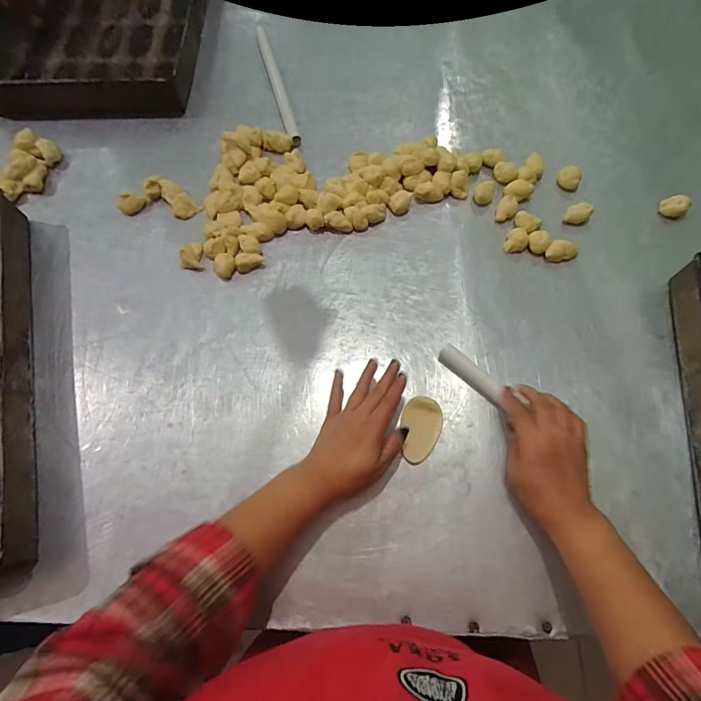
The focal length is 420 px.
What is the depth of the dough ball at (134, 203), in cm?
62.5
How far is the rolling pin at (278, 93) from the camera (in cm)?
71.2
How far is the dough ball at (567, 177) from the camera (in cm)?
62.3
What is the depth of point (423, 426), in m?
0.492
